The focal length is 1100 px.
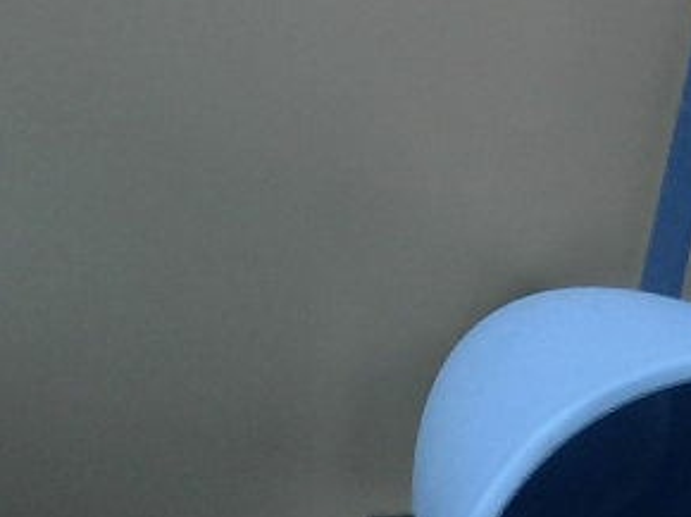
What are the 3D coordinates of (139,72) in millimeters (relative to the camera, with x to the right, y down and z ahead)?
(-45, -41, 239)

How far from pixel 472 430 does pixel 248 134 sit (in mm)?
98

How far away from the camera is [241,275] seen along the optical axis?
243mm

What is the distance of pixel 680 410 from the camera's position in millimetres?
234

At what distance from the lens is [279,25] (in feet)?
0.79

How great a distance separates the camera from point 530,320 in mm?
221

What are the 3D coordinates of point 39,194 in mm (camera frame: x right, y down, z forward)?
(-66, -14, 238)

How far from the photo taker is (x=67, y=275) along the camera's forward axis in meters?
0.24

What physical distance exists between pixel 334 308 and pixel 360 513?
0.149 ft

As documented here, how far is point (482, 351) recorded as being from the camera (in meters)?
0.22

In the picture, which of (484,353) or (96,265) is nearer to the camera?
(484,353)

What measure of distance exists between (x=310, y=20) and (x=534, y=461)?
5.12 inches

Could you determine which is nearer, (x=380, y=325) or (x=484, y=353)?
(x=484, y=353)

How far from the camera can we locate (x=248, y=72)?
0.24m

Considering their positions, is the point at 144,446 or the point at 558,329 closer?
the point at 558,329

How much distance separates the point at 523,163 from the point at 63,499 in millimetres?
125

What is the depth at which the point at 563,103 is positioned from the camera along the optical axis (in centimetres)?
24.9

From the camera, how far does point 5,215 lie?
0.24m

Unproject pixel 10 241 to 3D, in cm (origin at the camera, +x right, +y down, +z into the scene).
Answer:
(-7.2, -0.4, 23.8)

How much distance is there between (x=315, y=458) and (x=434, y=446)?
2.15 inches
